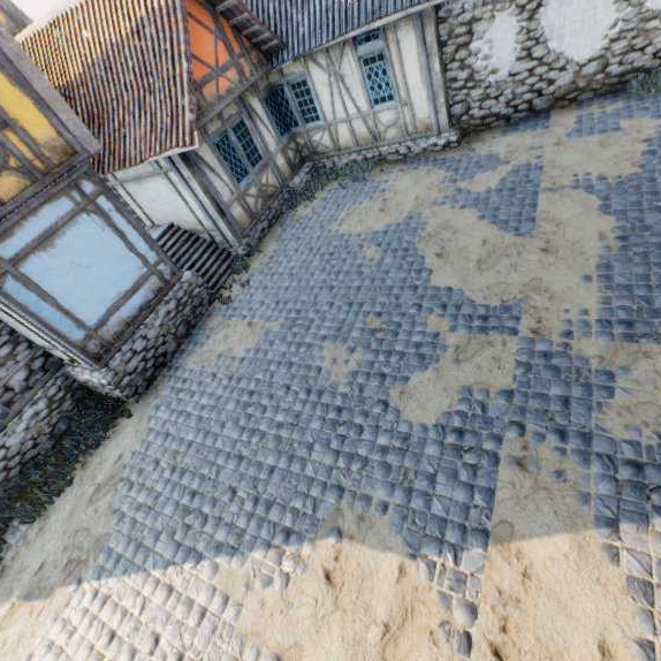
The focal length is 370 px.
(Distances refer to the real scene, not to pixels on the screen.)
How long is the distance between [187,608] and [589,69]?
14.2 meters

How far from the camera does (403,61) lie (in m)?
9.74

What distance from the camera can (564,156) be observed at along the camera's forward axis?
27.8 ft

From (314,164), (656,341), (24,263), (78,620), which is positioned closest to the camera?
(656,341)

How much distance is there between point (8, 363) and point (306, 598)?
306 inches

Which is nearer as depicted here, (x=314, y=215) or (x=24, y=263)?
(x=24, y=263)

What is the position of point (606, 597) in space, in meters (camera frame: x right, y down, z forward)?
(2.75, 2.65, 3.50)

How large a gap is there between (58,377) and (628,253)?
38.4 feet

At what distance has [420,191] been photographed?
32.3 feet

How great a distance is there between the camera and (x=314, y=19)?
982 cm

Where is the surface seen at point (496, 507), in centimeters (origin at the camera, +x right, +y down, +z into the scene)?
(204, 216, 437)

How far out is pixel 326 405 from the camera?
20.9 ft

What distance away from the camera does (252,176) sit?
11.2 metres

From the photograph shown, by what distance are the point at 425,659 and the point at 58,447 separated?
861cm

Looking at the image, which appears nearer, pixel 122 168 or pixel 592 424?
pixel 592 424

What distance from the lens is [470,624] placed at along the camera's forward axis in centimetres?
376

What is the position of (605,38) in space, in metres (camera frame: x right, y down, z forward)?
(6.64, -7.03, 8.84)

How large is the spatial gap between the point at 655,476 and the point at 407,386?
322 centimetres

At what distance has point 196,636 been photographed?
4.74m

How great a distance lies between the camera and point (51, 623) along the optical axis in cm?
566

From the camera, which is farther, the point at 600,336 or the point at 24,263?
the point at 24,263

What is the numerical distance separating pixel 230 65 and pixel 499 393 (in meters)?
10.1

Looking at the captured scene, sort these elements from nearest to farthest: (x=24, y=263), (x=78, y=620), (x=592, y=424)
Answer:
(x=592, y=424) → (x=78, y=620) → (x=24, y=263)
